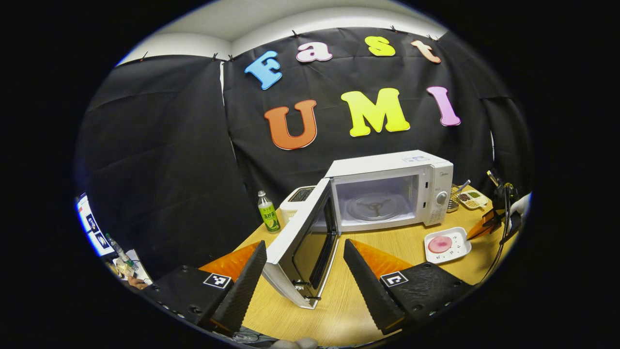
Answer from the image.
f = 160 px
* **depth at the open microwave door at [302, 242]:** 0.22 metres.
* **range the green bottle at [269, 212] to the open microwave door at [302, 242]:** 0.36 metres.
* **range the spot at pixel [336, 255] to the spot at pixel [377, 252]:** 0.35 metres.
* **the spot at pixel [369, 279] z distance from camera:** 0.08 metres.
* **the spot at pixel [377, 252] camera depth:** 0.11 metres.
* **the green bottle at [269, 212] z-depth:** 0.55 metres.
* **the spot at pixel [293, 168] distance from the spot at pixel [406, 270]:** 0.81 metres.
